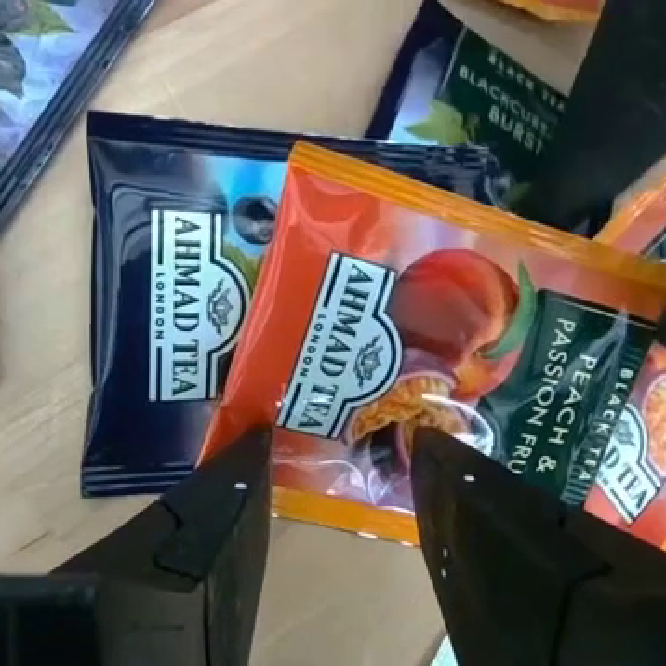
(1) With the camera held level facing north, which way from centre lies the orange-red packet seen at <449, 319>, east or west?
Solution: east
(2) Suppose the picture is rotated 270 degrees clockwise. Is the orange-red packet seen at <449, 319> then in the top or bottom half?
Solution: top
